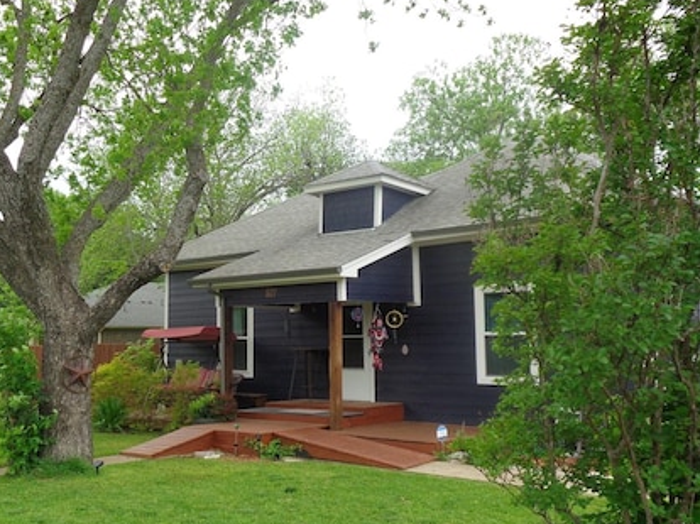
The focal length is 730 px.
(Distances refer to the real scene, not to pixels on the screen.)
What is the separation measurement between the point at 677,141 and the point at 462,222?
26.3 feet

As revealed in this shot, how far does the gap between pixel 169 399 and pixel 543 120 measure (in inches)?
414

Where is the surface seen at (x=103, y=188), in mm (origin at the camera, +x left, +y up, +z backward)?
(3329, 996, -9557)

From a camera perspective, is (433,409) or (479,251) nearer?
(479,251)

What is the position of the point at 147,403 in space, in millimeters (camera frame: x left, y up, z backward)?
(3655, -2555, -12828)

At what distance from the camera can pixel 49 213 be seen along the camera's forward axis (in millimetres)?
9266

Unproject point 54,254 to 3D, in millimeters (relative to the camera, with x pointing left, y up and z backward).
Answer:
(3590, 93, -8538)

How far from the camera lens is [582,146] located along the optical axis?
3.42m

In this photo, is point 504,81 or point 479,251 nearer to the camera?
point 479,251

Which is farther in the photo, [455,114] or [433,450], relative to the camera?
[455,114]

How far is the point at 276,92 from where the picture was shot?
33.8 feet

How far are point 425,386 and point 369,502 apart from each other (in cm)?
517

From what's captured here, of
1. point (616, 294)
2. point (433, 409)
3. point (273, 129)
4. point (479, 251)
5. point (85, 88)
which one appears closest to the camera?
point (616, 294)

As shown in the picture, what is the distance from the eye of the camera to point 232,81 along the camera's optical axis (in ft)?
30.0

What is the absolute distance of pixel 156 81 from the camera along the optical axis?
9701 millimetres

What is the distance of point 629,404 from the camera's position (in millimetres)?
2895

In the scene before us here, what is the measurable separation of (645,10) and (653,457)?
187 centimetres

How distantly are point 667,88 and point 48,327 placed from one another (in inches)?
292

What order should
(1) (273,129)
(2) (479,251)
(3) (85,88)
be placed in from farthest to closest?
(1) (273,129) > (3) (85,88) > (2) (479,251)

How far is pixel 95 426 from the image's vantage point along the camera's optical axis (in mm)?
13000

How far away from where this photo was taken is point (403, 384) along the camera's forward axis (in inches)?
484

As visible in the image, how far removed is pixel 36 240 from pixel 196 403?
456cm

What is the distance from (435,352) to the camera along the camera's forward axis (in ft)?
39.2
